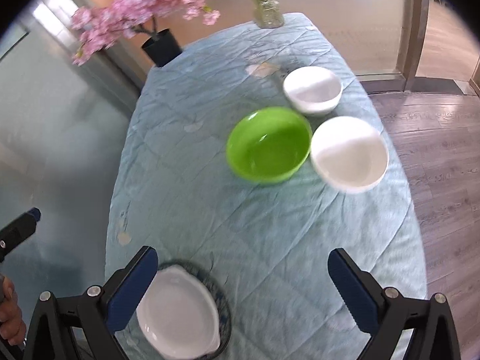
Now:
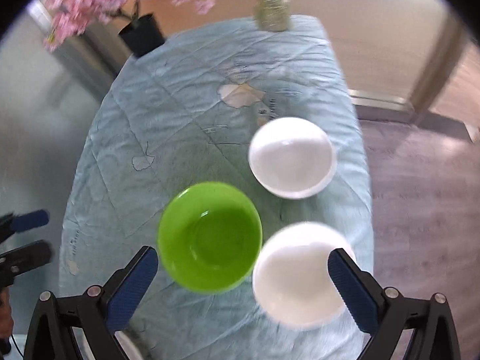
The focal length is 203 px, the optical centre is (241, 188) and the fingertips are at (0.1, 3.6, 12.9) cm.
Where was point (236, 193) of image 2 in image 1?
[285, 114]
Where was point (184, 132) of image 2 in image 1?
[226, 99]
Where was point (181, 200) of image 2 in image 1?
[241, 129]
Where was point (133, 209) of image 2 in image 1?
[191, 161]
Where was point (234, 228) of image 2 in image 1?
[286, 143]
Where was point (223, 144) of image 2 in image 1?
[260, 99]
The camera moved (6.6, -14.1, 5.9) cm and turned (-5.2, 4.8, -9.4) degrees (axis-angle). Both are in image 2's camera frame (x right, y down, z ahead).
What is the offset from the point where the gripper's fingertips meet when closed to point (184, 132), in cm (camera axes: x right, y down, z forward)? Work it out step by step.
In image 1: (226, 99)
Lens distortion: too large to triangulate
Estimated depth ≈ 33.6 cm
Right of the camera ≈ -9.9 cm
Down from the camera ≈ -9.7 cm
From the fingertips = (right, down, depth) - fingertips = (-9.9, -9.7, 33.6) - (0.1, 3.6, 12.9) = (-10.0, -13.3, 20.7) cm
Would closing now pinch that exact spot? no
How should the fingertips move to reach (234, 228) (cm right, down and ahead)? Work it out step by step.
In image 1: (286, 143)
Lens distortion: small
With the camera's turn undone = (286, 143) rotated by (5.2, -4.8, 9.4) degrees = (278, 131)
Shift in y = 131 - 228 = -97 px
Pixels from centre = 131 - 188 = -57 px
Depth = (focal length * move down - pixels from centre * move ahead) / shift = (203 * (-14.1) - (-57) * 5.9) / (-97) = (-2862.3 - (-336.3)) / (-97) = -2526 / (-97) = 26.0 cm
Right of the camera = (x - centre x) * depth / focal length = (234 - 241) * 26.0 / 203 = -0.9 cm
Down from the camera = (y - centre y) * depth / focal length = (228 - 188) * 26.0 / 203 = 5.1 cm
From the fingertips = (right, down, depth) - fingertips = (-0.9, 5.1, 26.0) - (0.1, 3.6, 12.9) = (-1.0, 1.5, 13.1) cm
Would closing now pinch that exact spot? no
